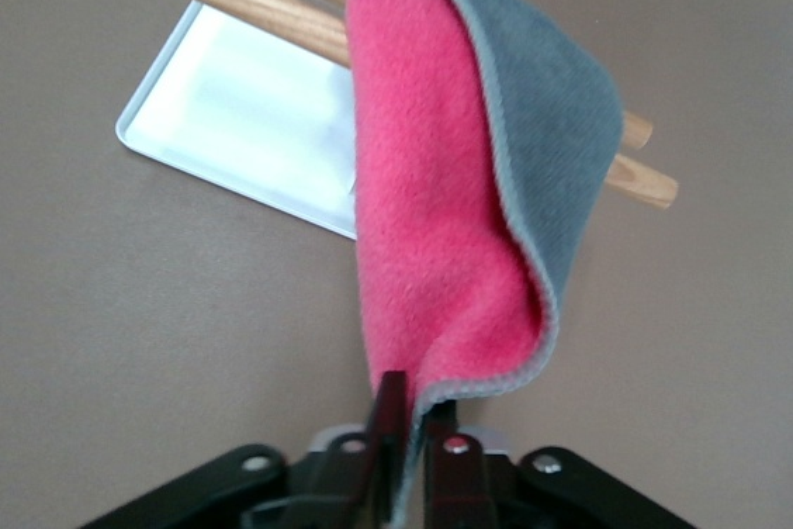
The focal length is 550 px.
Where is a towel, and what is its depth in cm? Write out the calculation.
Location: (488, 120)
Opposite edges: (356, 202), (602, 180)
Size in pixels = √((602 - 356)² + (202 - 180)²) = 247 px
Physical size ≈ 7.5 cm
Distance = focal length × physical size / size in pixels = 550 × 7.5 / 247 = 16.7 cm
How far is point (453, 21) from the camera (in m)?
0.168
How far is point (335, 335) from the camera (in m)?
0.284
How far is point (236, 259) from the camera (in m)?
0.278
